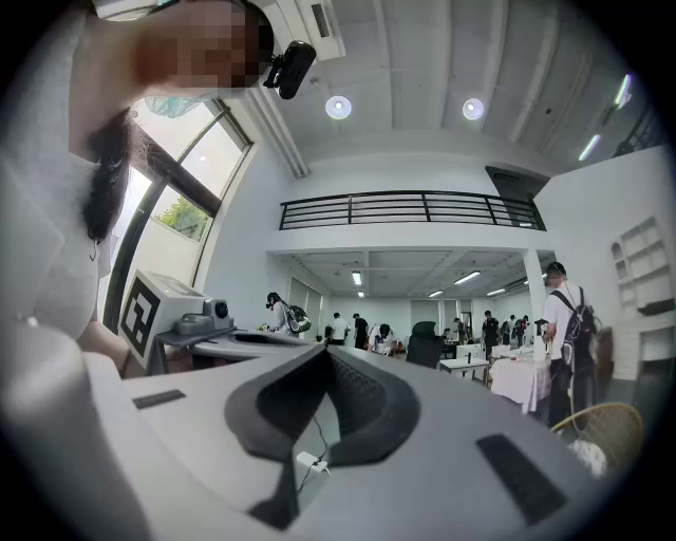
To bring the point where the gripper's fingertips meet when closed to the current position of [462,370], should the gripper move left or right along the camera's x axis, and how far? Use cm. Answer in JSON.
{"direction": "right", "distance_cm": 184.0}

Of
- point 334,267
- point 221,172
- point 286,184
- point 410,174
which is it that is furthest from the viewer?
point 334,267

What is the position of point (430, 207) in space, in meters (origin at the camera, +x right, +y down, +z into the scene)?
(1.923, -1.240, 2.754)

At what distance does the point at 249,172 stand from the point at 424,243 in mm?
3314

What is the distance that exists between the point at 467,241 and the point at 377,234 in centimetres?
158.1

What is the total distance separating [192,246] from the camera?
1.876 meters

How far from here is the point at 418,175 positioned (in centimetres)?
303.6

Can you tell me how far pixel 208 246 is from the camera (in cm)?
194.2

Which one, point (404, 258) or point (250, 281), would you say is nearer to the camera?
point (250, 281)

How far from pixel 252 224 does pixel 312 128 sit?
9.194 ft

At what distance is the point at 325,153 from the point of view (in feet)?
12.208

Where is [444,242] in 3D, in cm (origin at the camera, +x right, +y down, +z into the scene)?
(185.0, -46.2, 233.0)

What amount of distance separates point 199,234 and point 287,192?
7.896ft

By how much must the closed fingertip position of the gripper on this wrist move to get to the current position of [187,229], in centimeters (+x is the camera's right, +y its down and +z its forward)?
(-216.5, -65.6, 174.0)

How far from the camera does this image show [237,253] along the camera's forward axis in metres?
2.356

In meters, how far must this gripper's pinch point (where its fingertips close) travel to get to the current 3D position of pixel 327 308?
5.888

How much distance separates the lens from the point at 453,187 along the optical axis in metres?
2.793

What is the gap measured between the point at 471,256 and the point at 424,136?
3.322 metres

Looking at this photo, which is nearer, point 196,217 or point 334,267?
point 196,217

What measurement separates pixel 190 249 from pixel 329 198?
2774mm

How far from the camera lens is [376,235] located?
2667 millimetres

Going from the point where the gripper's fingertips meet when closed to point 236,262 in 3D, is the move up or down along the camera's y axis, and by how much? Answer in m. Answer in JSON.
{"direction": "up", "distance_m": 0.176}

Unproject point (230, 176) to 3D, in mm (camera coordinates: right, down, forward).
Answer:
(-1870, -1704, 2373)

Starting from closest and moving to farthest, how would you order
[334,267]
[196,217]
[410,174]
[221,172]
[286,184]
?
1. [196,217]
2. [221,172]
3. [410,174]
4. [286,184]
5. [334,267]

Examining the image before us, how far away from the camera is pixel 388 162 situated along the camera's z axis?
3.304 m

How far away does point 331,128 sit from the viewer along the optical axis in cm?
308.3

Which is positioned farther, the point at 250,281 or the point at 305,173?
the point at 305,173
